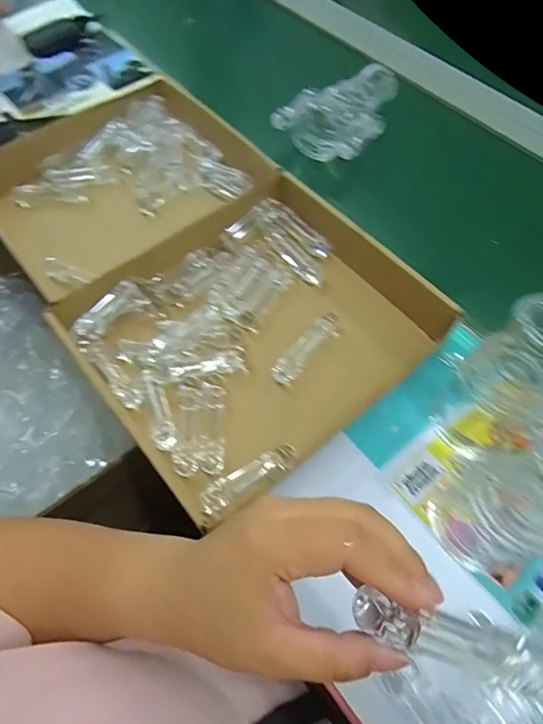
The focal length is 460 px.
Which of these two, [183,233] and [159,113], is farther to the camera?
[159,113]

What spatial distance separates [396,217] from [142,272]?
65.5cm

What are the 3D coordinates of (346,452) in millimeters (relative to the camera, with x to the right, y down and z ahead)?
(69, 84, 428)

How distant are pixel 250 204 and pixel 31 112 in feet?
1.401

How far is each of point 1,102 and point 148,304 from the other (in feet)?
1.658

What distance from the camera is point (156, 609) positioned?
22.1 centimetres

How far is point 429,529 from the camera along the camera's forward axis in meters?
0.410

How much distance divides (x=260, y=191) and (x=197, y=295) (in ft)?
0.480

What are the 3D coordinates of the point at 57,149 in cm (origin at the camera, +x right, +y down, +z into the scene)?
(-29.3, -29.0, 63.4)

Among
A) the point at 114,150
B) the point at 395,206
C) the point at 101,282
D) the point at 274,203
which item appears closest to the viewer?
the point at 101,282

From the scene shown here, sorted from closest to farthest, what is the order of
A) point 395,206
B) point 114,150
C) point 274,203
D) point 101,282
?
point 101,282, point 274,203, point 114,150, point 395,206

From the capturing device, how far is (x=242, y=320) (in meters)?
0.501

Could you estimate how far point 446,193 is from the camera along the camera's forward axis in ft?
3.058

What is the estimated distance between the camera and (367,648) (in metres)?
0.192

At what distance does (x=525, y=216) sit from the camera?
35.15 inches

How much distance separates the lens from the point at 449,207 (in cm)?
94.2

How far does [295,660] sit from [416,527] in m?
0.243

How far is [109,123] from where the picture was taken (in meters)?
0.631

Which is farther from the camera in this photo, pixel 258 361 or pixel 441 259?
pixel 441 259

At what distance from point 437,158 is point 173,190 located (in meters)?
0.567

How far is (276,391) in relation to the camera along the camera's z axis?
0.474 m

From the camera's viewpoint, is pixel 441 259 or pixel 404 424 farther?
pixel 441 259

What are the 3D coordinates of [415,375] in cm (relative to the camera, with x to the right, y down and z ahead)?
(13.8, 1.3, 44.6)
